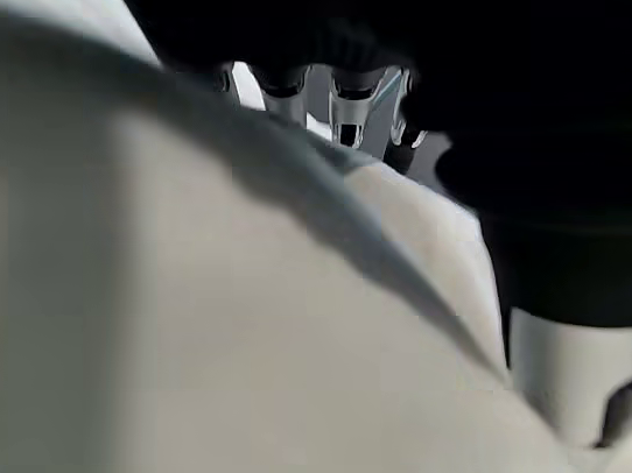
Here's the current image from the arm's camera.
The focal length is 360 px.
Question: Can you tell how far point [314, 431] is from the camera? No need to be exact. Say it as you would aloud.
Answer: Seven centimetres.

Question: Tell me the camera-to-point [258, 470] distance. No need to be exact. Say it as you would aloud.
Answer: Seven centimetres.

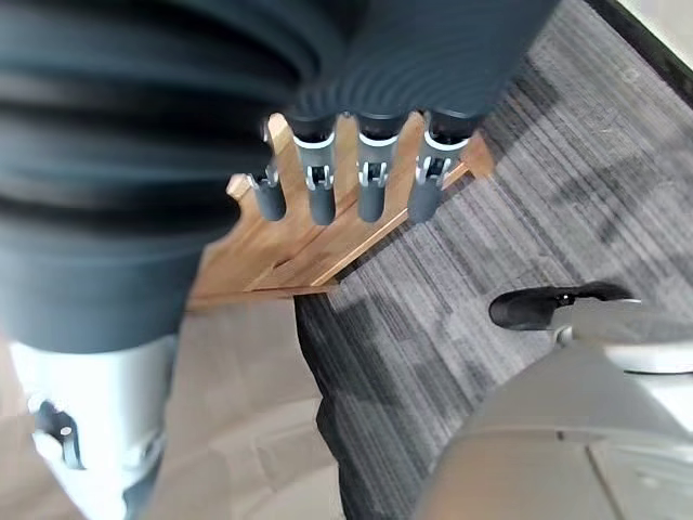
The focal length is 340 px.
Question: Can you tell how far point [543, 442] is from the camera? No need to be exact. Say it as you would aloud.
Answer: Sixteen centimetres.

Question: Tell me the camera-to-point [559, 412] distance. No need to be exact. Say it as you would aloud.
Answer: Eighteen centimetres.

